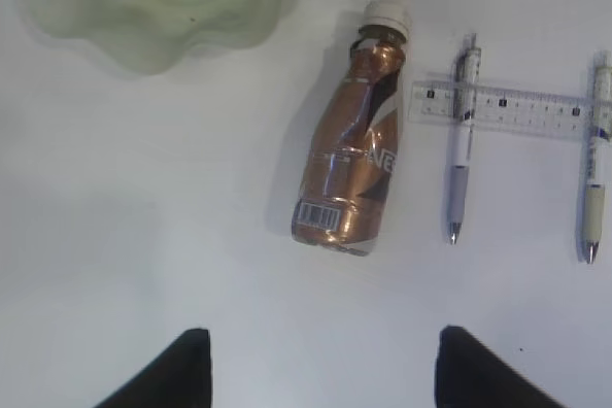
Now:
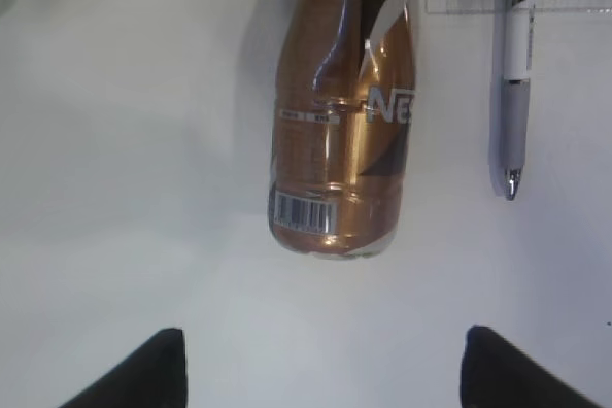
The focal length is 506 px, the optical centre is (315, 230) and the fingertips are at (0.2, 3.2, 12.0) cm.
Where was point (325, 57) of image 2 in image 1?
[346, 125]
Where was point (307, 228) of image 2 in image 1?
[319, 224]
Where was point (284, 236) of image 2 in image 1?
[302, 232]
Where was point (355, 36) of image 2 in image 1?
[365, 116]
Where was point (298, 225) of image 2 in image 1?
[313, 222]
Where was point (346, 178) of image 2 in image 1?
[349, 196]
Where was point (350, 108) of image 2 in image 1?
[357, 154]
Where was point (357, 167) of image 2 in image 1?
[356, 190]
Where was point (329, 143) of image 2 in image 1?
[341, 173]
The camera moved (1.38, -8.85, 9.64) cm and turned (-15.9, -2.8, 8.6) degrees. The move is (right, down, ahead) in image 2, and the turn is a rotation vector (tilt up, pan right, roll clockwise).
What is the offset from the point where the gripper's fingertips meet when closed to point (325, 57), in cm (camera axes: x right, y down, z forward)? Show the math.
In image 1: (346, 125)
Lens distortion: small
Without the rotation = (346, 125) rotated by (15.9, 2.8, -8.6) degrees = (346, -41)
Shift in y = -41 - 57 = -98 px
Pixels from centre = -41 - 230 = -271 px
Depth = (focal length × move down - pixels from centre × move ahead) / shift = (506 × (-8.85) - (-271) × 9.64) / (-98) = (-4478.1 - (-2612.44)) / (-98) = -1865.66 / (-98) = 19.0 cm
Right of the camera = (x - centre x) × depth / focal length = (325 - 315) × 19.0 / 506 = 0.4 cm
Down from the camera = (y - centre y) × depth / focal length = (57 - 230) × 19.0 / 506 = -6.5 cm
From the fingertips = (right, down, depth) - fingertips = (0.4, -6.5, 19.0) - (0.2, 3.2, 12.0) = (0.2, -9.7, 7.0) cm
Would closing now pinch that exact spot? no
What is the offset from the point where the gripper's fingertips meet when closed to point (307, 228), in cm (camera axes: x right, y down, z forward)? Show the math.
In image 1: (319, 224)
Lens distortion: small
Without the rotation = (319, 224) rotated by (15.9, 2.8, -8.6) degrees = (333, 77)
Shift in y = 77 - 228 = -151 px
Pixels from centre = 77 - 230 = -153 px
Depth = (focal length × move down - pixels from centre × move ahead) / shift = (506 × (-8.85) - (-153) × 9.64) / (-151) = (-4478.1 - (-1474.92)) / (-151) = -3003.18 / (-151) = 19.9 cm
Right of the camera = (x - centre x) × depth / focal length = (307 - 315) × 19.9 / 506 = -0.3 cm
Down from the camera = (y - centre y) × depth / focal length = (228 - 230) × 19.9 / 506 = -0.1 cm
From the fingertips = (right, down, depth) - fingertips = (-0.3, -0.1, 19.9) - (0.2, 3.2, 12.0) = (-0.5, -3.3, 7.9) cm
Would closing now pinch that exact spot? no
